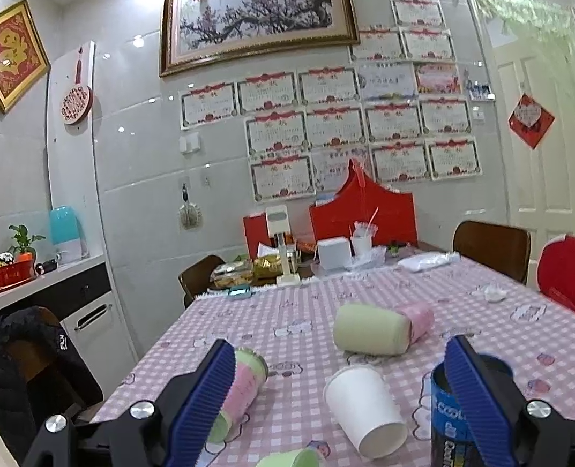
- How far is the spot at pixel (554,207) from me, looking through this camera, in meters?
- 1.79 m
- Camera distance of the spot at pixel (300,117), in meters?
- 1.43 m
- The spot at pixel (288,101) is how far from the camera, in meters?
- 1.43 m
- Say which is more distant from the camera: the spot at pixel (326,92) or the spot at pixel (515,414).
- The spot at pixel (326,92)
